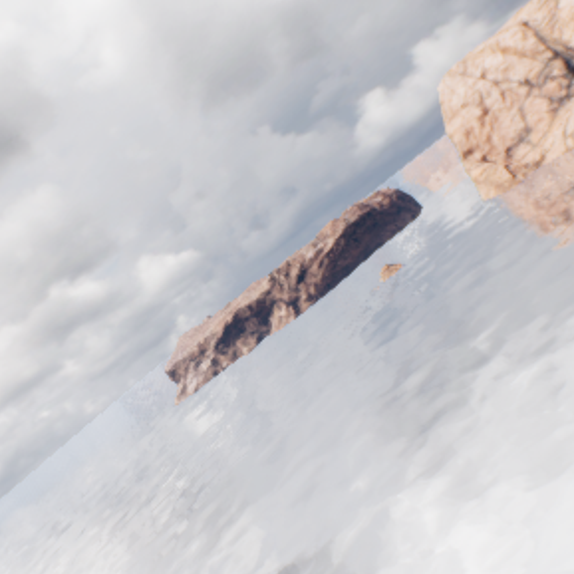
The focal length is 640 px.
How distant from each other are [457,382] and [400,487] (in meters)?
16.7

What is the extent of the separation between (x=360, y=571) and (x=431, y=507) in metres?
7.74

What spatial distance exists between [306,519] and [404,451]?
482 inches

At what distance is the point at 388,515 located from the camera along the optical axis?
184 ft

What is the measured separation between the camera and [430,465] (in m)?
59.1

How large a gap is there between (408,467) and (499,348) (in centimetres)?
1872

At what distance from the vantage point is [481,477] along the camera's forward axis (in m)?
52.0

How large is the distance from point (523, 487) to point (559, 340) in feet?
69.5

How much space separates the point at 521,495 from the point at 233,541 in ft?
126

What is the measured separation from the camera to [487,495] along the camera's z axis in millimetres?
49371

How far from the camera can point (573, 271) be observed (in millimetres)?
77739

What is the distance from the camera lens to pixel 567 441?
49.1m

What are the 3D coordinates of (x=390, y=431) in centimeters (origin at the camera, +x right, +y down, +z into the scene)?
(1087, 1632, 7167)

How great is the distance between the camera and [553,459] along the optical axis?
48.2 meters

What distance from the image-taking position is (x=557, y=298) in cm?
7380

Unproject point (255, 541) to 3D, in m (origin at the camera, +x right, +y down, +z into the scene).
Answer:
(-3.89, 28.55, 69.57)

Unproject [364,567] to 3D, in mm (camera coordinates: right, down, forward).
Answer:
(5887, 22691, 51289)

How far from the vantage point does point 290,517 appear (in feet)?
226
